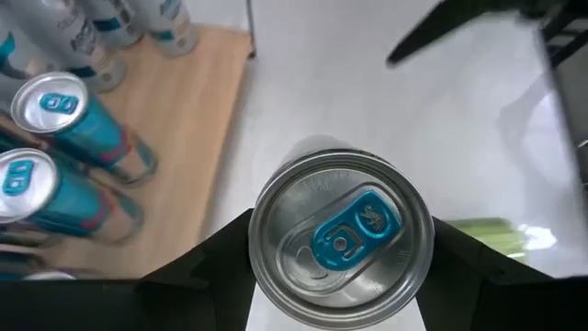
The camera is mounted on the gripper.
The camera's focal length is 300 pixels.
What distance separates the blue-and-silver canned beverage at (58,110) from the camera? [mm] Roughly is fine. Number only.
=> 211
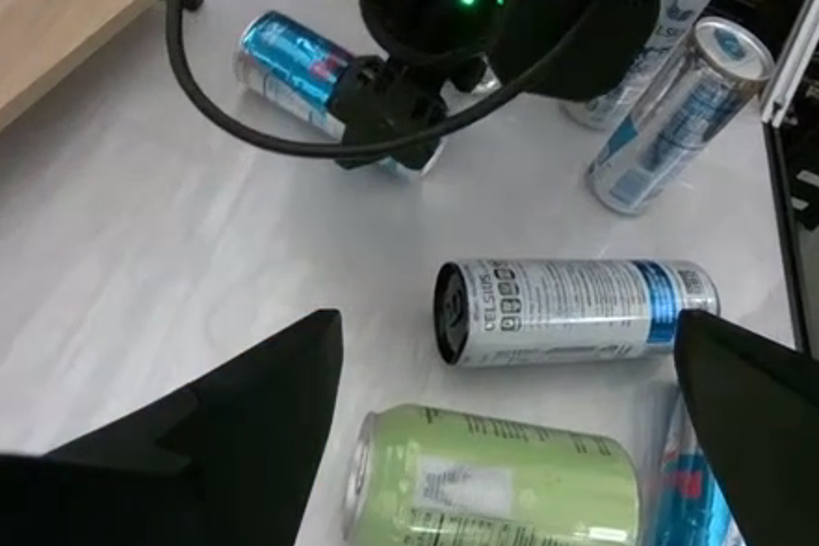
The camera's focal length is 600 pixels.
What distance separates the silver-blue can at (714,75) from the camera? [mm] Roughly is fine. Number only.
=> 344
